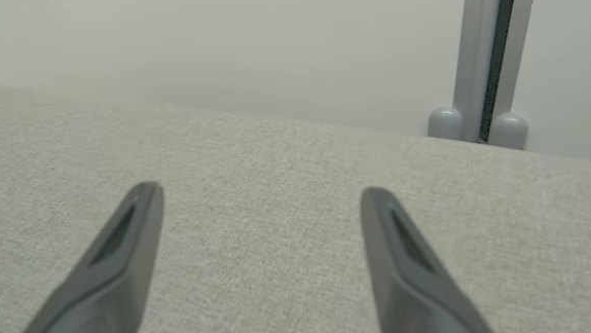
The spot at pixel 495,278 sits 229 mm from the camera.
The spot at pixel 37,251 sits 261 mm from the camera.
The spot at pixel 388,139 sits 358 mm from the camera.
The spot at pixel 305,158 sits 333 mm from the camera.
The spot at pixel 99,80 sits 838 mm from the camera.
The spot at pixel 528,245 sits 248 mm from the camera.
